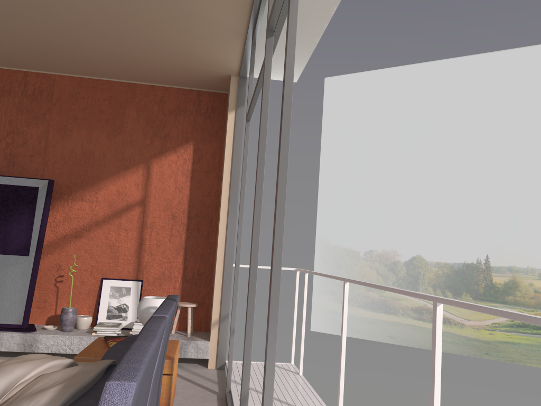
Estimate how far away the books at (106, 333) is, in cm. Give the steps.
Edge pixels: (91, 333), (120, 334)
Physical size ≈ 30.4 cm
Size in the image = sqrt((120 - 91)^2 + (334 - 333)^2) = 29 px
Focal length ≈ 470 px
Distance from the camera = focal length * physical size / size in the image = 470 * 30.4 / 29 = 492.7 cm
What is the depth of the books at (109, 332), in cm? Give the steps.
Edge pixels: (94, 331), (121, 332)
Physical size ≈ 29.2 cm
Size in the image = sqrt((121 - 94)^2 + (332 - 331)^2) = 27 px
Distance from the camera = focal length * physical size / size in the image = 470 * 29.2 / 27 = 508.3 cm
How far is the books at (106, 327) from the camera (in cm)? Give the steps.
Edge pixels: (93, 327), (121, 328)
Physical size ≈ 29.7 cm
Size in the image = sqrt((121 - 93)^2 + (328 - 327)^2) = 28 px
Distance from the camera = focal length * physical size / size in the image = 470 * 29.7 / 28 = 498.5 cm
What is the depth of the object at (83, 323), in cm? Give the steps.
Edge pixels: (75, 322), (91, 322)
Physical size ≈ 17.2 cm
Size in the image = 91 - 75 = 16 px
Distance from the camera = focal length * physical size / size in the image = 470 * 17.2 / 16 = 505.2 cm
